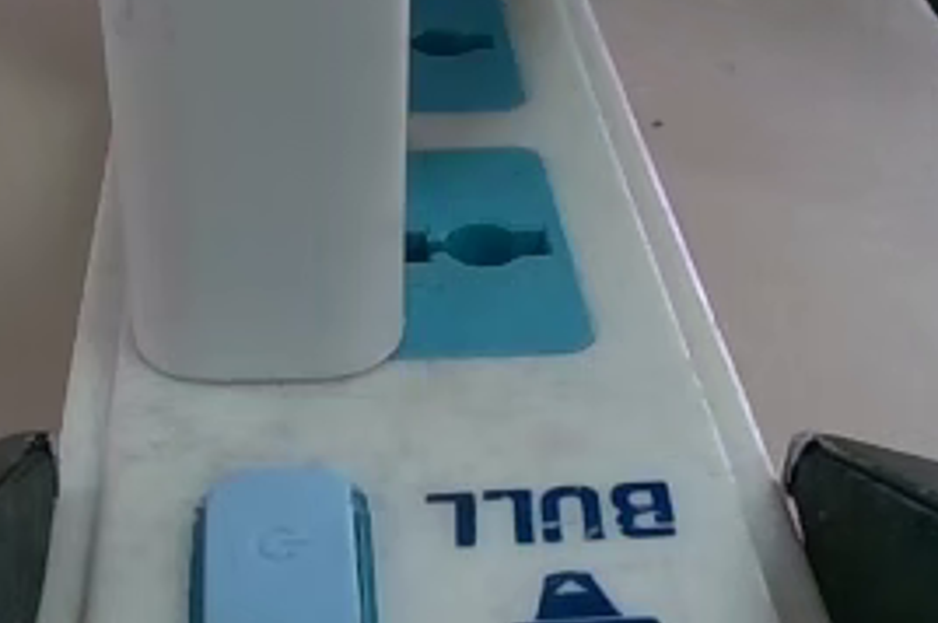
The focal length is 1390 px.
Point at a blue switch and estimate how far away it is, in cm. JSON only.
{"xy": [281, 554], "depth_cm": 9.8}
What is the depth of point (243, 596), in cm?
9.5
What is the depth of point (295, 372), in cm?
11.7
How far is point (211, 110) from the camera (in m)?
0.102
